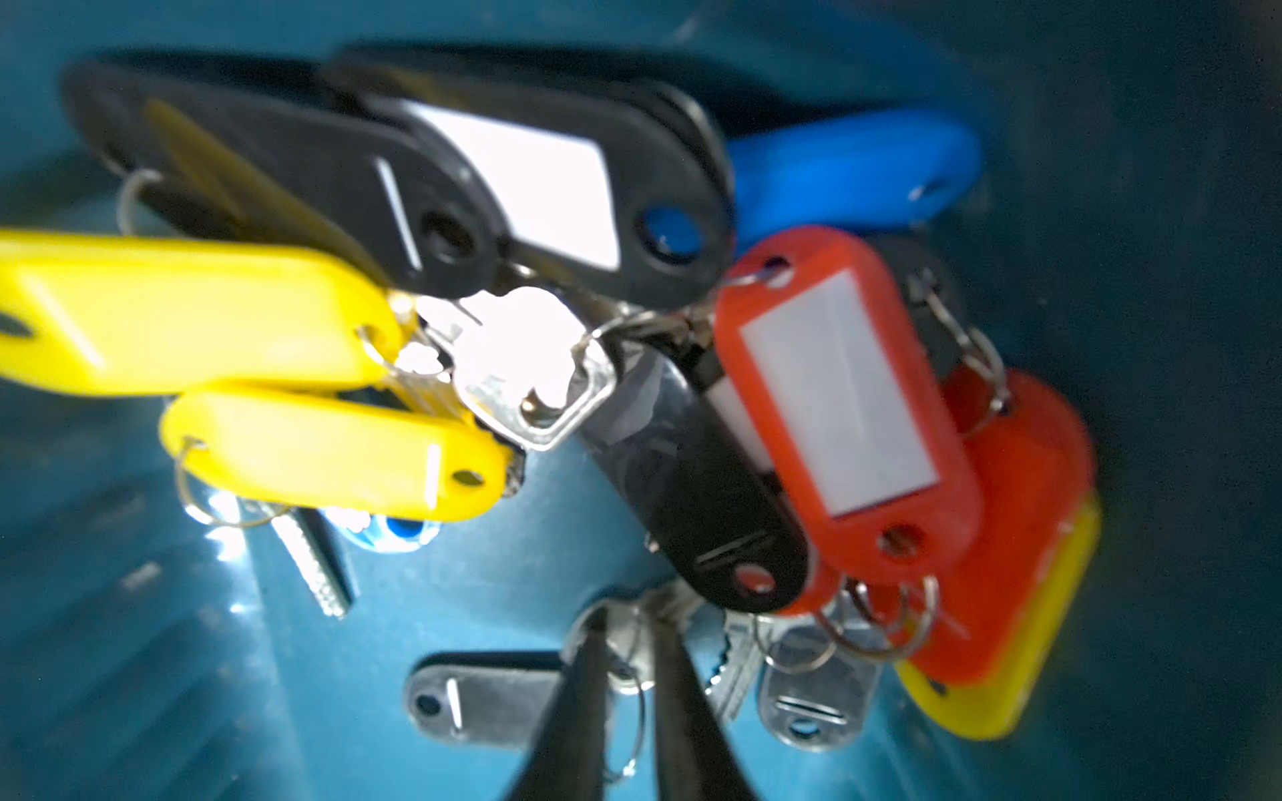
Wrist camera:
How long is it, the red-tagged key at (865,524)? It's about 4.7 cm long.
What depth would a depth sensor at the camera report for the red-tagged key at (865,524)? Close to 6.1 cm.
